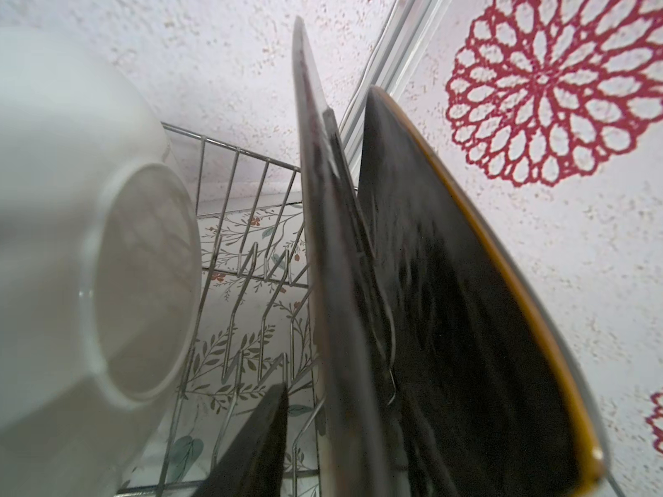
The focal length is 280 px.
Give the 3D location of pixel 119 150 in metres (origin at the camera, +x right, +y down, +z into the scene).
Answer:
(-0.085, -0.037, 0.116)

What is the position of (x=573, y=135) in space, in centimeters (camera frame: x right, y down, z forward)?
(25.1, -11.0, 27.1)

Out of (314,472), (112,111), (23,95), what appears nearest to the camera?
(23,95)

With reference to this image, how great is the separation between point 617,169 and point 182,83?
42.7 cm

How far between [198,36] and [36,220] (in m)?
0.24

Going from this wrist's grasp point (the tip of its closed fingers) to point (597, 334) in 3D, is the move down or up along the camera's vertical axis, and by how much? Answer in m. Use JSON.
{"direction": "down", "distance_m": 0.040}

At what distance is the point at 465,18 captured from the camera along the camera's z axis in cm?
31.7

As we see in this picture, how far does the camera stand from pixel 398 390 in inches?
5.93

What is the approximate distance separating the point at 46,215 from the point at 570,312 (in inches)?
16.76

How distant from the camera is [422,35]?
1.136 ft

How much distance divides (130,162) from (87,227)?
0.114ft

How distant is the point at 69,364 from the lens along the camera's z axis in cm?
9.4

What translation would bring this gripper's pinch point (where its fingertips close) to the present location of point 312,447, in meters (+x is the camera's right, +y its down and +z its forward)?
(-0.019, 0.098, 0.128)

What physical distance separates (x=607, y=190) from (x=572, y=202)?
0.095 ft

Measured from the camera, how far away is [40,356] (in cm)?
8.7

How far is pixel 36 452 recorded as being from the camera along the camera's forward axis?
3.58 inches

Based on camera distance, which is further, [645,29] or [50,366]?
[645,29]

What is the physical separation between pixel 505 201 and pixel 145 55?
1.287 ft

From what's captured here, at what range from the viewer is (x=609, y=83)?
0.805 ft

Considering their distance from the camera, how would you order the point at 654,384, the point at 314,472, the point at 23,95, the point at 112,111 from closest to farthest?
the point at 23,95, the point at 112,111, the point at 314,472, the point at 654,384

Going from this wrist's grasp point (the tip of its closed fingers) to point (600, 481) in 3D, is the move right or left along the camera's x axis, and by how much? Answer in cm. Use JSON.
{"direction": "right", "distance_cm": 4.2}

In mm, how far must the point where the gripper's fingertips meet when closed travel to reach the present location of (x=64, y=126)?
127

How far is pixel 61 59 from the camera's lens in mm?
103

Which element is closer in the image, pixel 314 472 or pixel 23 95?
pixel 23 95

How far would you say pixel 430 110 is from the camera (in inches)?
14.48

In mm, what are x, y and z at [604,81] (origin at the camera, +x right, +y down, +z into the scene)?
(261, -150, 247)

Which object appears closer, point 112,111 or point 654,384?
point 112,111
